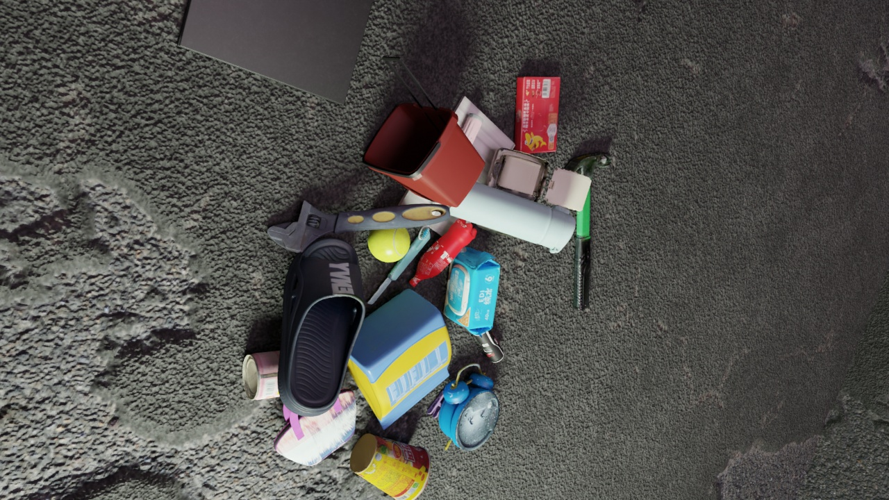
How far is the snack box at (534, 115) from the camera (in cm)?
113.4
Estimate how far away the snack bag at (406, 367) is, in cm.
105.1
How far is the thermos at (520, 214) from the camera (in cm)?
104.6
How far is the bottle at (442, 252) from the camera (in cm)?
106.3
